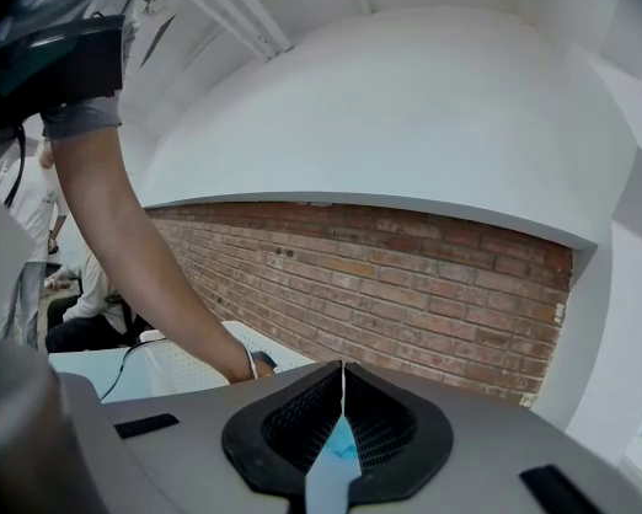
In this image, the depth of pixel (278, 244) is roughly 902 mm.
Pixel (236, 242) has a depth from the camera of 1081 mm.
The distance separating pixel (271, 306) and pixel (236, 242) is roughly 461 mm.
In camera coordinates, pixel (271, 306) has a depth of 883 mm.
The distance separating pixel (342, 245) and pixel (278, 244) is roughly 340 mm.
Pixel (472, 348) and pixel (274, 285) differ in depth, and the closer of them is pixel (472, 348).
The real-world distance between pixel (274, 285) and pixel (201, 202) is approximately 941 mm.
